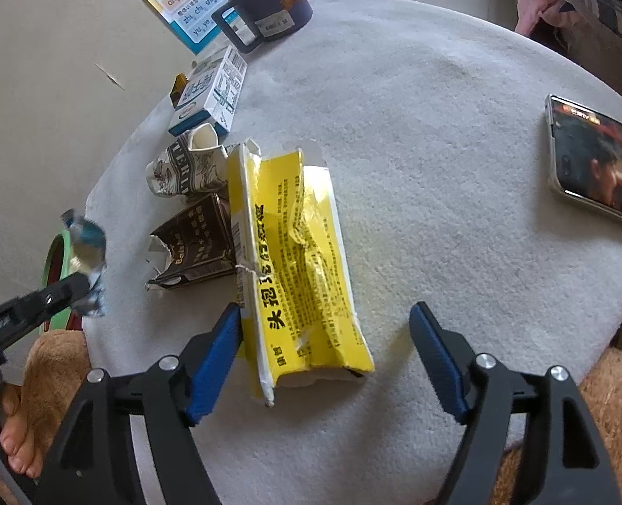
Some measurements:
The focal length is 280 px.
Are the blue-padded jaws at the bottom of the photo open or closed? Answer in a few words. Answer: They are open
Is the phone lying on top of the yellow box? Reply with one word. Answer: No
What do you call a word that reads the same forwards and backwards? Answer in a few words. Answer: A palindrome
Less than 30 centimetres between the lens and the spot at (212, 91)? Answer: yep
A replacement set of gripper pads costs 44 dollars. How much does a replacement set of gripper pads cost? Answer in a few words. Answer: 44 dollars
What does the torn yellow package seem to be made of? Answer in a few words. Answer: Thin cardboard
